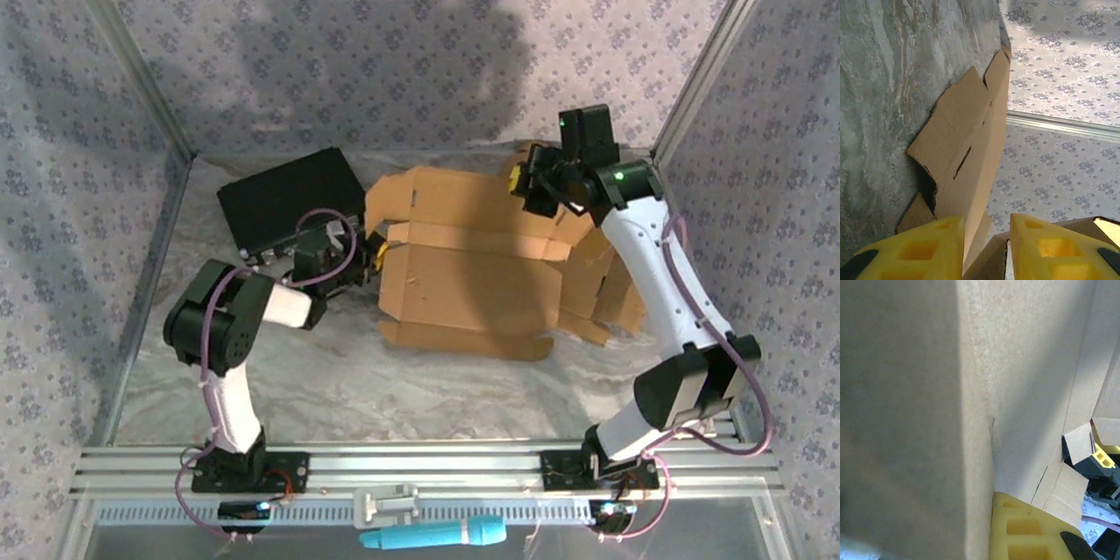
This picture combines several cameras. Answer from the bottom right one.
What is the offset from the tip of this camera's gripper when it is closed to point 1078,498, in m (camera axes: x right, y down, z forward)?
(0.132, 0.073, 0.216)

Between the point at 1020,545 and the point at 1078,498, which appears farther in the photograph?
the point at 1078,498

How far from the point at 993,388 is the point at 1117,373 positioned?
0.23 m

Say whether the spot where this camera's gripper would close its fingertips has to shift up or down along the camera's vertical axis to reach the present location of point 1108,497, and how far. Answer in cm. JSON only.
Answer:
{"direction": "down", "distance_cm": 7.4}

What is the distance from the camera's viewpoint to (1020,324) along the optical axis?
0.328ft

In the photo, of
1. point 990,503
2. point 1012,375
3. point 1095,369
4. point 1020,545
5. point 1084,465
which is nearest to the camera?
point 1020,545

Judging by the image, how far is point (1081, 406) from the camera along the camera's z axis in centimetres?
28.4

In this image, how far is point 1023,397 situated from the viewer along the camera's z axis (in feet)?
0.41

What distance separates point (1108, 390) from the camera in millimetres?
275

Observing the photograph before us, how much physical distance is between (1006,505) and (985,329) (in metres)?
0.06

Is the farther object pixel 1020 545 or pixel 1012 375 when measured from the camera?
pixel 1012 375

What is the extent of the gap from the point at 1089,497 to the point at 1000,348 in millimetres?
347

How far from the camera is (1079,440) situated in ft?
1.05

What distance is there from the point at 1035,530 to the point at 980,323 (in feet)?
0.23

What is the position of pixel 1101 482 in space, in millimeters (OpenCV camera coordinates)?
(180, 92, 329)

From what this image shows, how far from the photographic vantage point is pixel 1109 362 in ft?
0.82

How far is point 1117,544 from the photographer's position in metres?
0.32

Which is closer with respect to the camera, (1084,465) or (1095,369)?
(1095,369)

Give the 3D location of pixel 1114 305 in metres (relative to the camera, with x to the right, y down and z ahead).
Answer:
(0.123, -0.105, 0.203)

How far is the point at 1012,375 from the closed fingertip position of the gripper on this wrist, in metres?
0.06

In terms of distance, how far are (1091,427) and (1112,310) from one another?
0.17 m

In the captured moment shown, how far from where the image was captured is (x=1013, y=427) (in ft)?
0.41

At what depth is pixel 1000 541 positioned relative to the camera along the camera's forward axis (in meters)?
0.06

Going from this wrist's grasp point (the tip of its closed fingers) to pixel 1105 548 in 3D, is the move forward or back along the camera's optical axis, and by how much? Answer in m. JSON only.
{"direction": "forward", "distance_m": 0.225}

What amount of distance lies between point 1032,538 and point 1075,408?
0.25m

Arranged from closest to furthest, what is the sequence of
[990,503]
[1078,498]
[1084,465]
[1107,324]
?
[990,503], [1107,324], [1078,498], [1084,465]

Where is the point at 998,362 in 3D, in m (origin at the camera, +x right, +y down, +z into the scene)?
(0.007, -0.024, 0.092)
